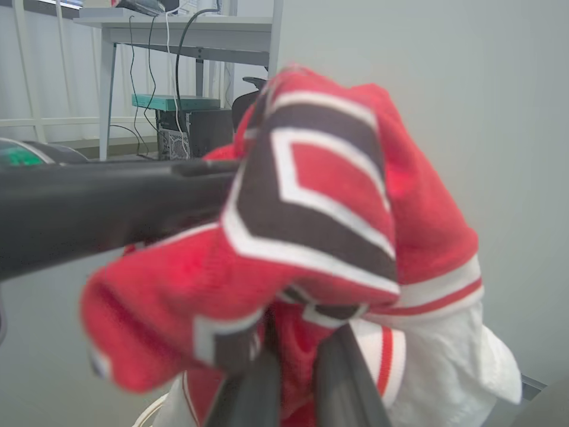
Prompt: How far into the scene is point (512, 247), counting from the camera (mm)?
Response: 590 mm

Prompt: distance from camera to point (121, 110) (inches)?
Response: 89.1 in

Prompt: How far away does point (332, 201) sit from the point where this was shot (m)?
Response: 0.060 m

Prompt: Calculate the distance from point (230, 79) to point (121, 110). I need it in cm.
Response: 117.2 cm

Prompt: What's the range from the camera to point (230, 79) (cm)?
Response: 303.5 cm

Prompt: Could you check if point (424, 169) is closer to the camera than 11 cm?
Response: Yes

